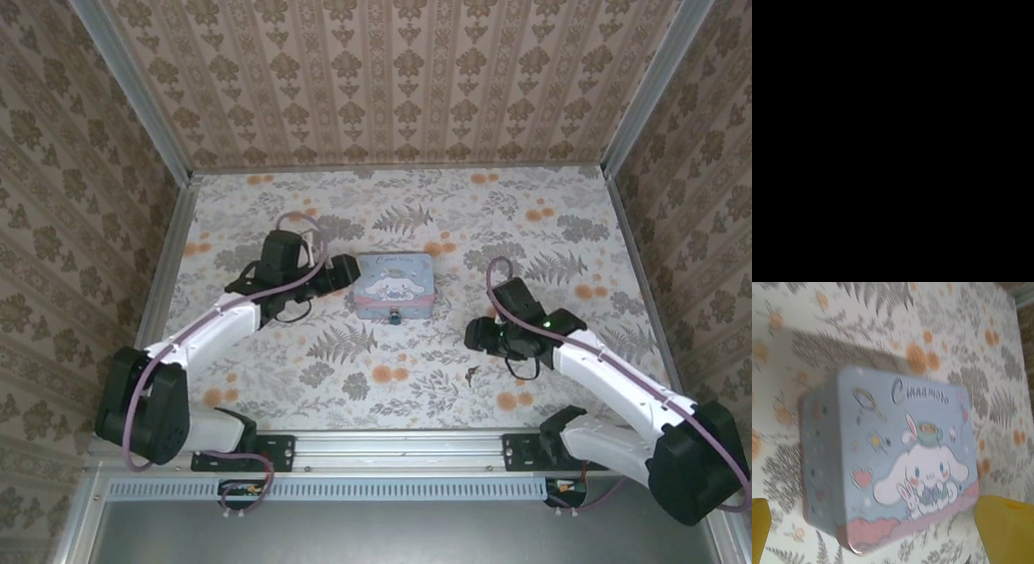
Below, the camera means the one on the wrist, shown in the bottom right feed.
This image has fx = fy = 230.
Query: From fingertips to the box lid near (x=889, y=458), what's the distance? Measure in centimeters. Round it. Tell me briefly.
Result: About 8 centimetres.
